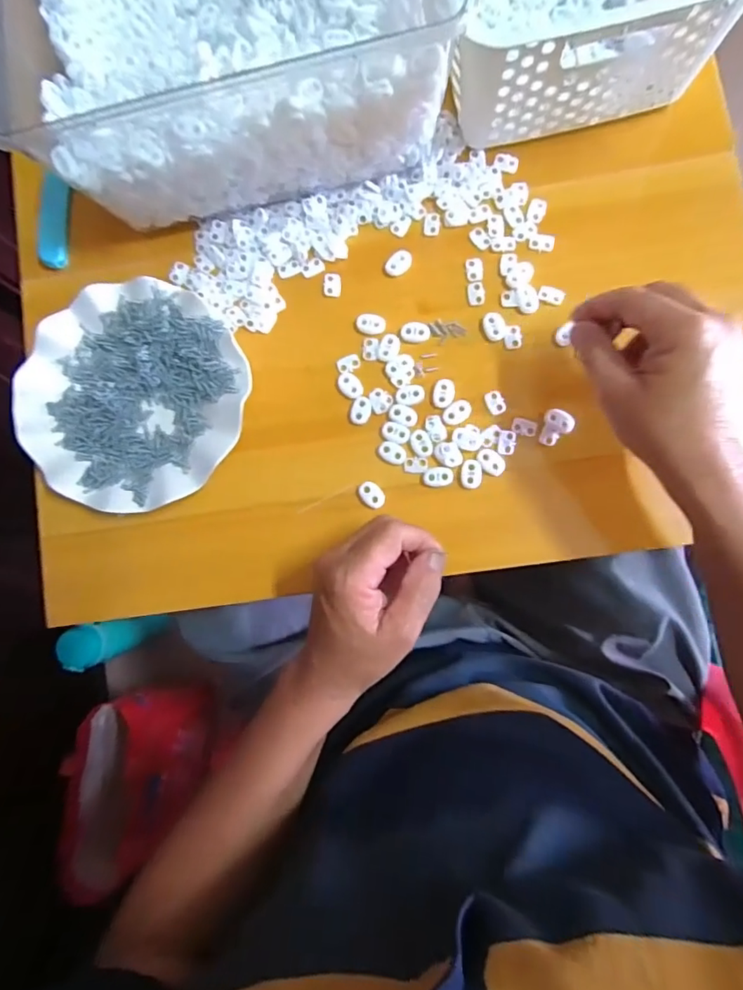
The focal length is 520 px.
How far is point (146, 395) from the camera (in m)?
0.410
